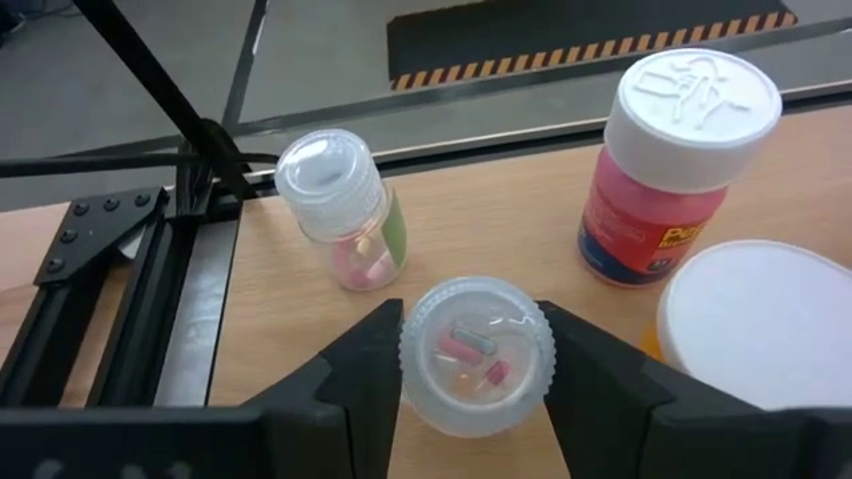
### To end up at the small pale bottle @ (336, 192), should the white cap @ (696, 107) be nudged left or right?
Left.

### Is the width of the small pale bottle too great for fingers that open to 20 mm?
Yes.

### Toward the white cap @ (696, 107), does the small pale bottle need to move up or down in the image?
Up.

